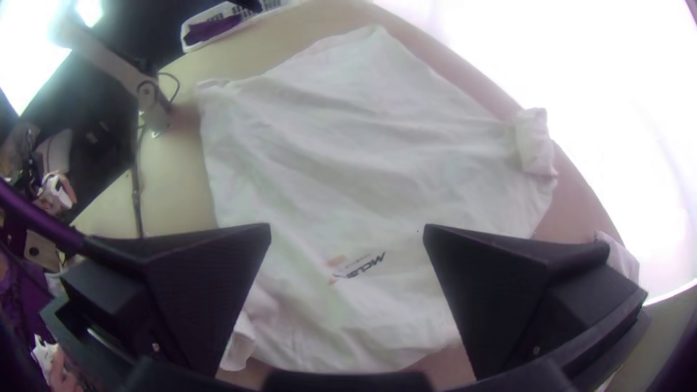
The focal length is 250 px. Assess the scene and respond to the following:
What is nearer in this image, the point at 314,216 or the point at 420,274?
the point at 420,274

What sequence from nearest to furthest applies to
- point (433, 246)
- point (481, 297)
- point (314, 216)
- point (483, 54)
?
point (481, 297) → point (433, 246) → point (314, 216) → point (483, 54)

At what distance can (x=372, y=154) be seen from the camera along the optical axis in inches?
14.72

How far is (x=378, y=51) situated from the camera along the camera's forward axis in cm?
51.5

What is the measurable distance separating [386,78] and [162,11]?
3.755 feet

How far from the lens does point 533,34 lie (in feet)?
1.519

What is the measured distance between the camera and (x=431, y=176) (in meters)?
0.353

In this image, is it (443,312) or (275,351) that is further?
(443,312)

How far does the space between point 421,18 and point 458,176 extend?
0.732 meters

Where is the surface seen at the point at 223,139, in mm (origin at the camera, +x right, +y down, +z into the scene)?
(-218, -46, 394)

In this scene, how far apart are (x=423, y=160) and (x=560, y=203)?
0.270m

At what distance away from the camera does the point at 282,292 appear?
0.246 meters

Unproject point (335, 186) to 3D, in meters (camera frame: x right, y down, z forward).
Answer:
(-0.020, 0.028, 0.349)

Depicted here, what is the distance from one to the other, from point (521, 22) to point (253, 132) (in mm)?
720

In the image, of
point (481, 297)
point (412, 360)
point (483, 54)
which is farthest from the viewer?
point (483, 54)

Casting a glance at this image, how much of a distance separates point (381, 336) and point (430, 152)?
0.895ft

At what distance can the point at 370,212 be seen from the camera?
0.326m

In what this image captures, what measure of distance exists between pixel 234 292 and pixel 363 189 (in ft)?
0.913

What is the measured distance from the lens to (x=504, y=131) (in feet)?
1.296

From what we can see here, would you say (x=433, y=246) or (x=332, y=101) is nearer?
(x=433, y=246)

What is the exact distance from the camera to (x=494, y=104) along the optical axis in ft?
1.409

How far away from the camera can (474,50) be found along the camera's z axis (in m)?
0.684

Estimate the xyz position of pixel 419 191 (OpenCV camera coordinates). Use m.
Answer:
(0.099, 0.035, 0.342)
